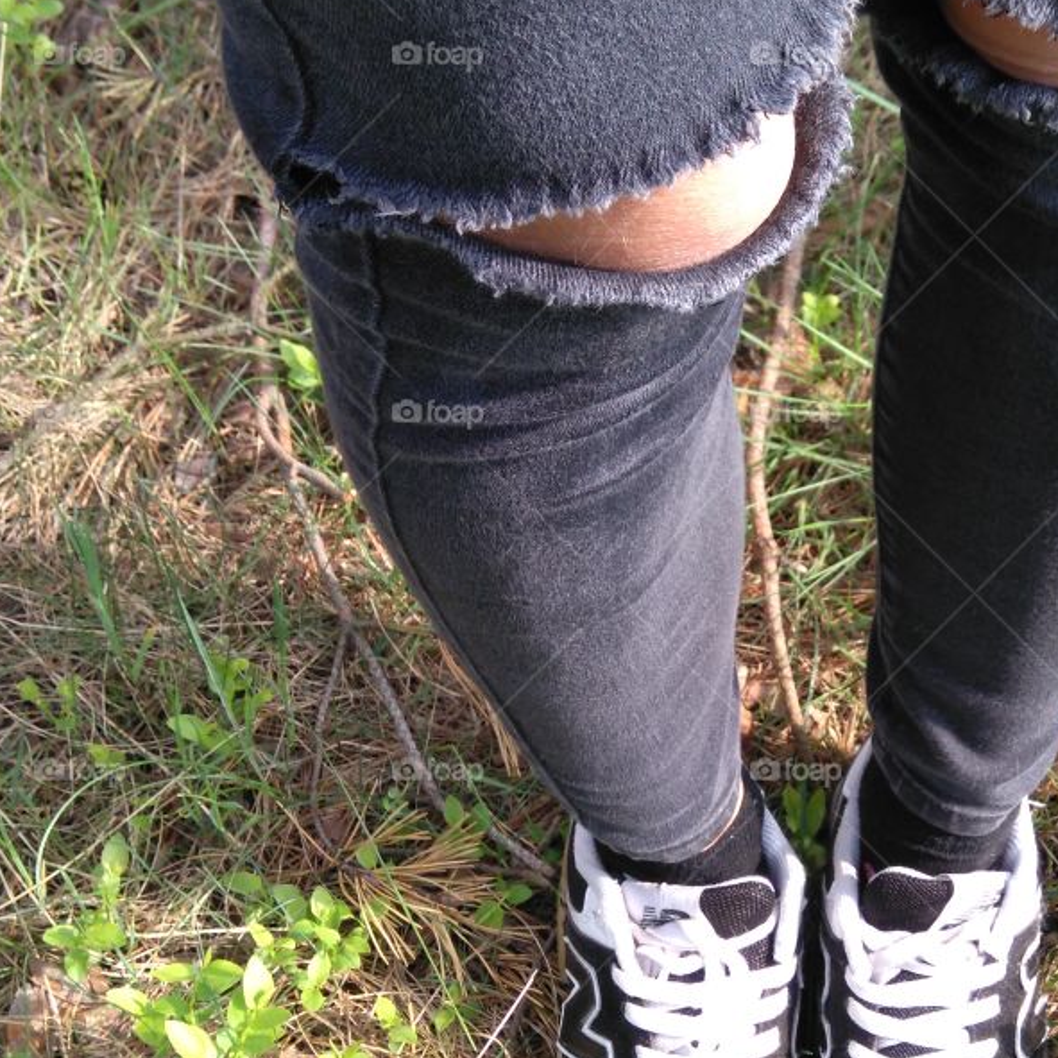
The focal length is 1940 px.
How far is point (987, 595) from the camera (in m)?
0.628
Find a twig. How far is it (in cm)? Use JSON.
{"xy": [759, 491], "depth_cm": 90.2}
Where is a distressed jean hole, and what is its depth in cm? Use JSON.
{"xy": [672, 210], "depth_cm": 47.2}
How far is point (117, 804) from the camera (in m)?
0.845
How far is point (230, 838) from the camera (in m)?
0.833
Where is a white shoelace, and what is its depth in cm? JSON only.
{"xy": [704, 1032], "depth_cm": 71.6}
